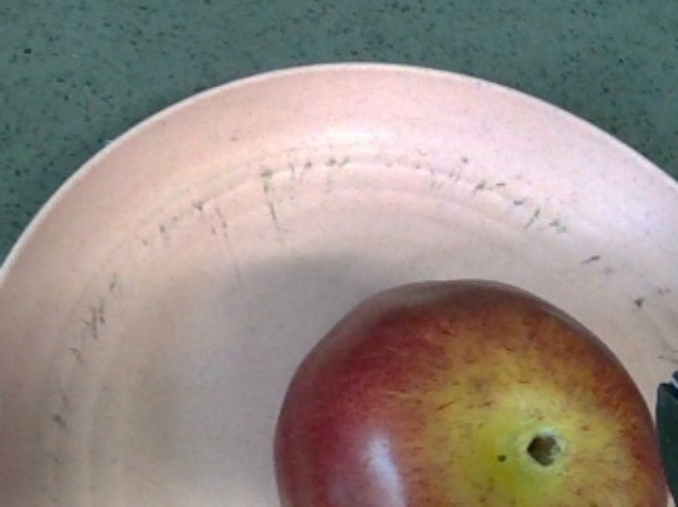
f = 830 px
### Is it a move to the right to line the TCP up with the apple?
yes

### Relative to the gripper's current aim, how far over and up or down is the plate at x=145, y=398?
1.4 in left / 3.1 in down

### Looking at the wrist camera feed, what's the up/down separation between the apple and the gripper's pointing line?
1.6 in down

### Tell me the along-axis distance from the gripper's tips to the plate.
3.5 in

